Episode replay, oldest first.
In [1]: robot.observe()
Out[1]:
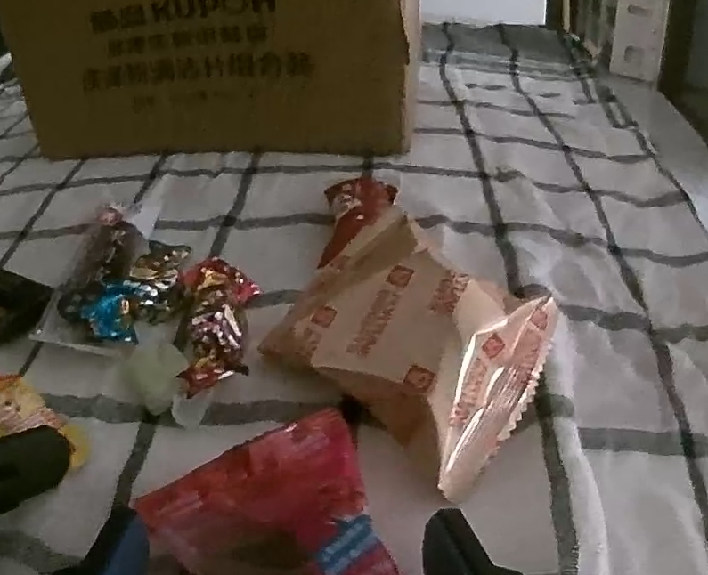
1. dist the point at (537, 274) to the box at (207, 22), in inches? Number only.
7.6
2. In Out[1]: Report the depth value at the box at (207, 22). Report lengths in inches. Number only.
9.6
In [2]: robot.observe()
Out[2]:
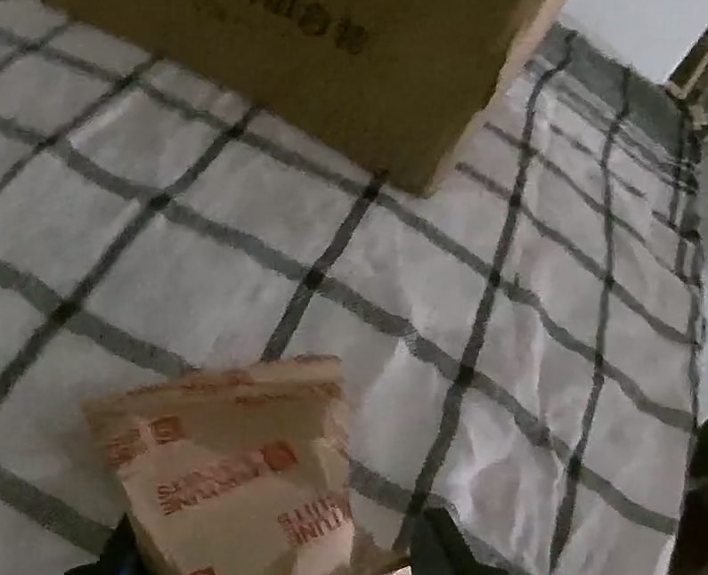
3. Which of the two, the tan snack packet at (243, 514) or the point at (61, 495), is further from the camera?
point at (61, 495)
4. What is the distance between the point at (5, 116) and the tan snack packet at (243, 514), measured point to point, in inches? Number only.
7.4
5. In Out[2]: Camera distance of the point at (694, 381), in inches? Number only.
8.8
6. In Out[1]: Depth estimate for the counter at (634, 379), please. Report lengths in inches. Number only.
6.5
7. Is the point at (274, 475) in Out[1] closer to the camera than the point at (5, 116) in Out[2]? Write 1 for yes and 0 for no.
1
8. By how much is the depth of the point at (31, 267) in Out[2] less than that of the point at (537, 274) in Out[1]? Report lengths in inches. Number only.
2.2
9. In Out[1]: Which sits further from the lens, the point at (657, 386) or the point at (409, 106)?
point at (409, 106)
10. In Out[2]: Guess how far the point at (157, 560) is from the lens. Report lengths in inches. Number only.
3.3
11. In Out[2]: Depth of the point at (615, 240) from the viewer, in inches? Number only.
10.5
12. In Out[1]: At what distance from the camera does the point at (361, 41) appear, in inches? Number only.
9.6
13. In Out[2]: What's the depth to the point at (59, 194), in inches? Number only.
6.6
